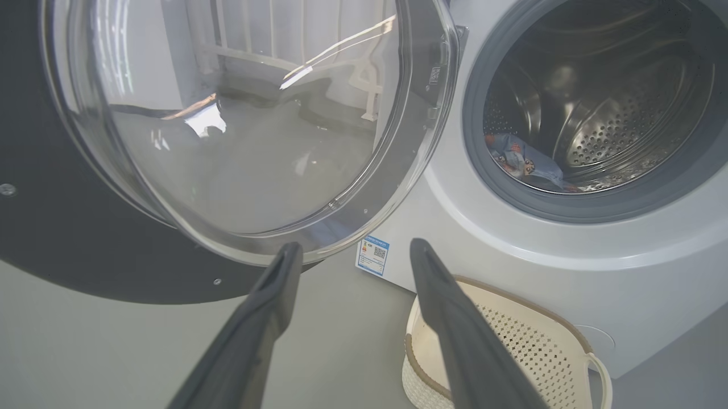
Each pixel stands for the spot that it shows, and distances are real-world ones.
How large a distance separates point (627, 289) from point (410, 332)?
345 millimetres

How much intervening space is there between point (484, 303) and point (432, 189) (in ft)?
0.81

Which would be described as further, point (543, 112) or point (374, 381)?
point (543, 112)

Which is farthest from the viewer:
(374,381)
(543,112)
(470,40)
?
(543,112)

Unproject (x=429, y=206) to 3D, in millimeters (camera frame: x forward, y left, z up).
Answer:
(492, -116, -15)

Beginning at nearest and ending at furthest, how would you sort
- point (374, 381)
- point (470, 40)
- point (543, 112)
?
1. point (470, 40)
2. point (374, 381)
3. point (543, 112)

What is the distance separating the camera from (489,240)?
48.2cm

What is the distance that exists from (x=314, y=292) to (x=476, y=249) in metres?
0.36

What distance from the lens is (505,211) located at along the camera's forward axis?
0.46 meters

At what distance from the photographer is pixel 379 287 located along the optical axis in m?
0.65

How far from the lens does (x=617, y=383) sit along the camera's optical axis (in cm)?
50.0

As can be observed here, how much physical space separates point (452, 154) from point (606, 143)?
42.4 cm

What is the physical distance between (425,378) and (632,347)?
1.282 feet

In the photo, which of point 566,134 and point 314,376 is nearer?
point 314,376

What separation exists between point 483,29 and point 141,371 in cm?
73.0

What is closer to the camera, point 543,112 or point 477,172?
point 477,172

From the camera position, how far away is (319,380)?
46.8 centimetres

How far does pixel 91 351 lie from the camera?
448 millimetres

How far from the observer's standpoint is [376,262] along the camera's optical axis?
624mm

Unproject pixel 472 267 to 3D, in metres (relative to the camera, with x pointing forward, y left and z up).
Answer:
(0.516, -0.202, -0.130)

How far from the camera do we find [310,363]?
48.9 cm

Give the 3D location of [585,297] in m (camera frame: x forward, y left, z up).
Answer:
(0.451, -0.370, -0.167)

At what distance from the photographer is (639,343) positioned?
0.45 metres
